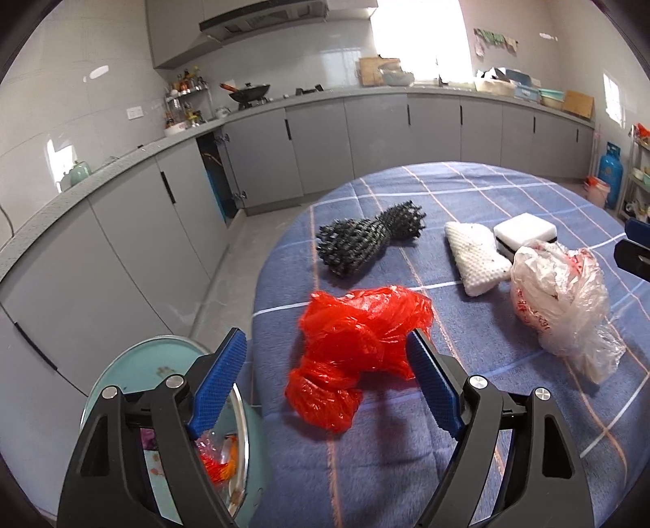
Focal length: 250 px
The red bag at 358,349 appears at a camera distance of 11.3 cm.
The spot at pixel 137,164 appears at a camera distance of 63.7 cm.
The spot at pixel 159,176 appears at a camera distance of 77.6 cm.
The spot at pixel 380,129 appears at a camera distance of 147.4 cm.
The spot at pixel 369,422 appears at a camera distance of 11.9 cm.
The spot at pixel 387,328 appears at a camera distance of 11.8 cm.
